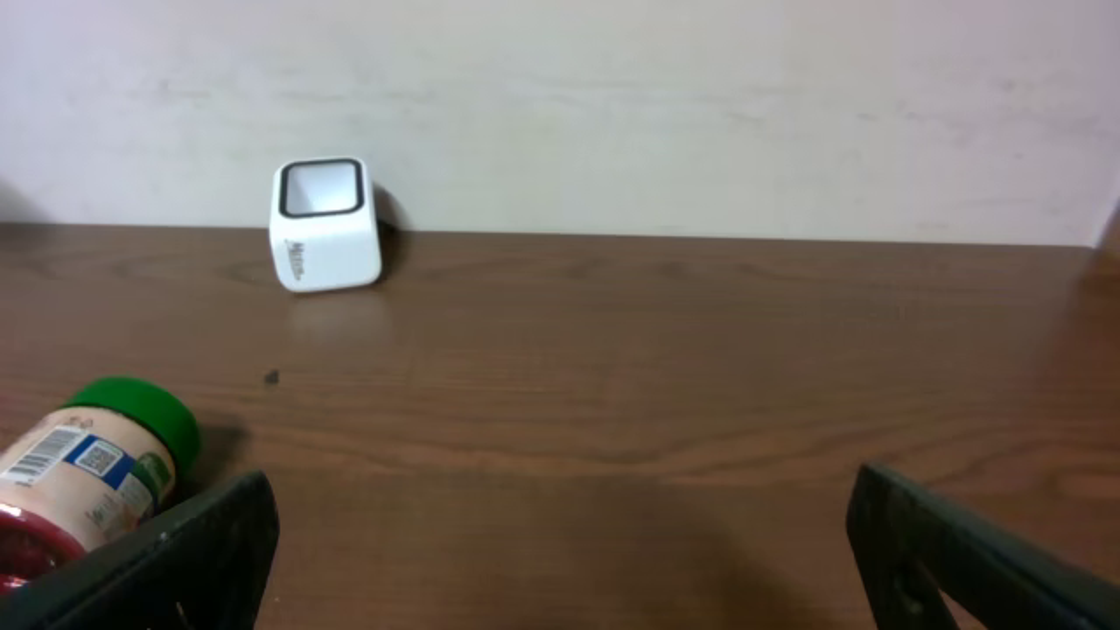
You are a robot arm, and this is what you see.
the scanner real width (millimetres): 87
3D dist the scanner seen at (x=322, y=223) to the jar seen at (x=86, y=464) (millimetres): 271
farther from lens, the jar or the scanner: scanner
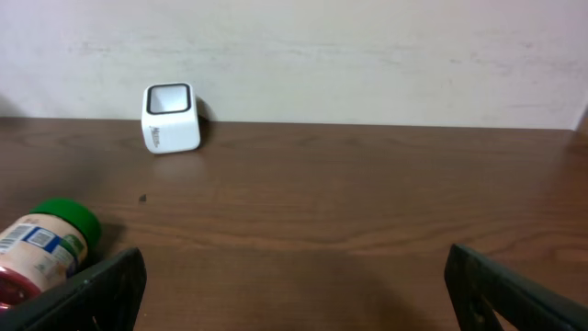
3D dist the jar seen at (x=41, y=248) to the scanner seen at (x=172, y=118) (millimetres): 275
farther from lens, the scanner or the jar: scanner
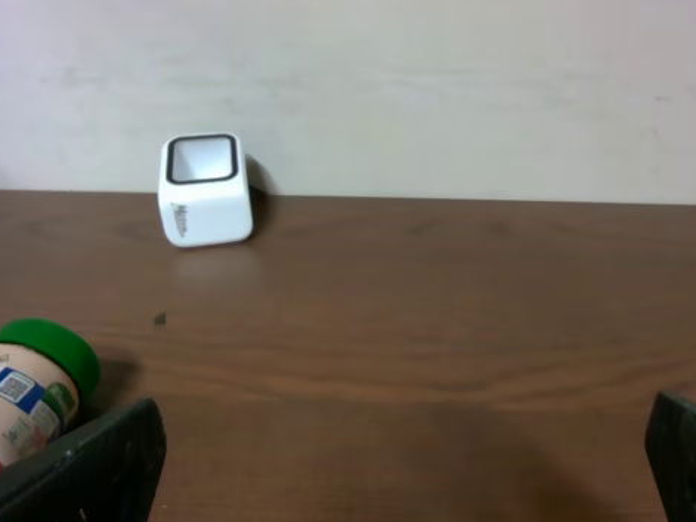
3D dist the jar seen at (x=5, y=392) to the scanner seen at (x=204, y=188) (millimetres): 271
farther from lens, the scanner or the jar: scanner
